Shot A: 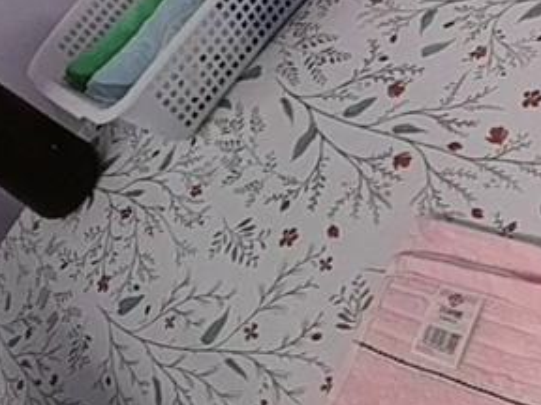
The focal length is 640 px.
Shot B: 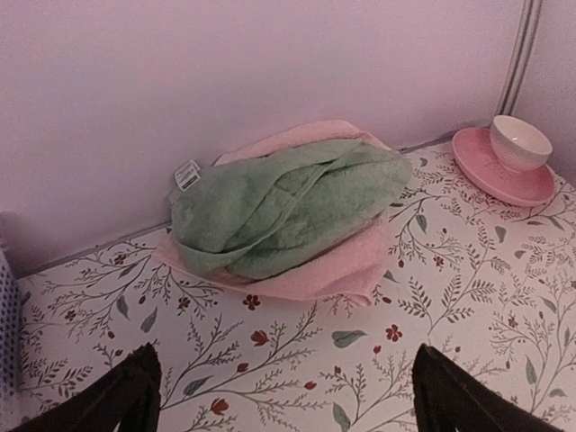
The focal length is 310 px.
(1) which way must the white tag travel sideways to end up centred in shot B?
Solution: right
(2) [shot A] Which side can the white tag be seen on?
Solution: right
